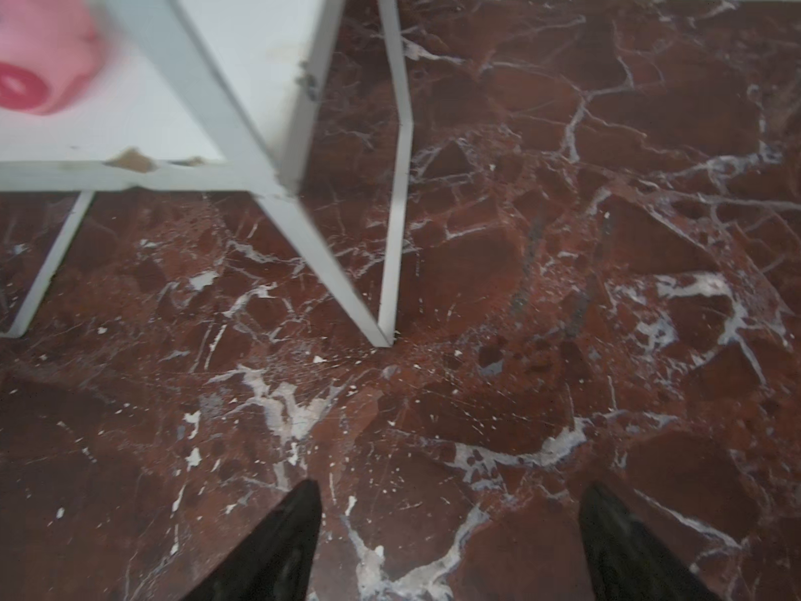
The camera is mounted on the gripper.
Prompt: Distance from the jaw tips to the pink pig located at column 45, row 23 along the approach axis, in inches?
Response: About 2.3 inches.

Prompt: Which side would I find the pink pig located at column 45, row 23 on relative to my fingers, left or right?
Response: Left.

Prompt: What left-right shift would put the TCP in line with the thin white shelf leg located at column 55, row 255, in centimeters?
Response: Left by 32.2 centimeters.

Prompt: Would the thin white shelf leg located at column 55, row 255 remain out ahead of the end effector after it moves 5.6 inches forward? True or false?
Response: True.

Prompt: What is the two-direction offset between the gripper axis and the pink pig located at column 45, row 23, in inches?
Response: Left by 4.4 inches; up by 4.4 inches.

